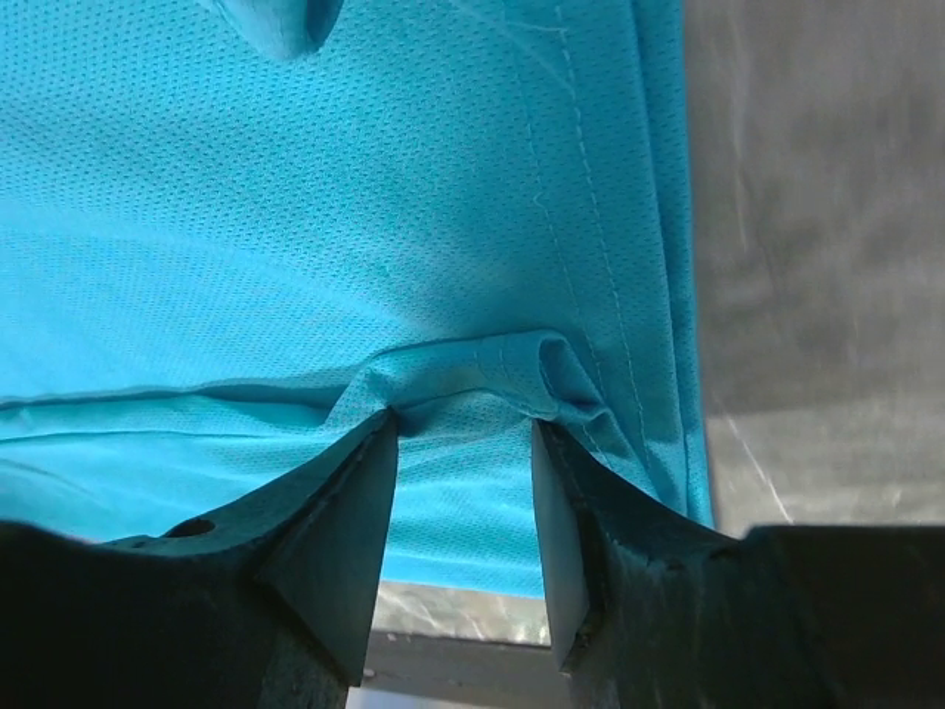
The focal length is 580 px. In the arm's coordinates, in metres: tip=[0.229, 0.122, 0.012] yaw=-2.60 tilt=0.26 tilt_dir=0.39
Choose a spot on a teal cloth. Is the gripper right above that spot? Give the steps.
Teal cloth: at (424, 217)
Spot straight below the gripper: (463, 423)
Error right in the picture ~ -0.007 m
Error up in the picture ~ 0.059 m
Picture right, in the arm's axes = (cos(yaw), sin(yaw)) = (cos(-2.60), sin(-2.60)) = (-0.857, -0.516)
Picture up, in the arm's axes = (-sin(yaw), cos(yaw)) = (0.516, -0.857)
Move = error right * picture right + error up * picture up = -0.007 * (-0.857, -0.516) + 0.059 * (0.516, -0.857) = (0.036, -0.047) m
Target = tip + move = (0.229, 0.122) + (0.036, -0.047) = (0.265, 0.075) m
Length of the move = sqrt(0.036**2 + (-0.047)**2) = 0.059 m
Lined up (within 0.02 m)? 0.059 >= 0.02, so no
